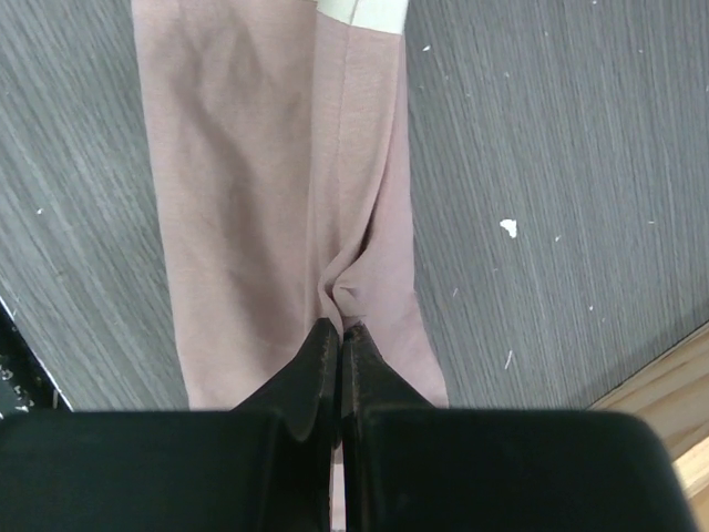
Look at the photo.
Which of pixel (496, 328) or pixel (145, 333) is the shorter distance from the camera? pixel (145, 333)
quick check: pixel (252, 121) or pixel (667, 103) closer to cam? pixel (252, 121)
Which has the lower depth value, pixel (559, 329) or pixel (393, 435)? pixel (393, 435)
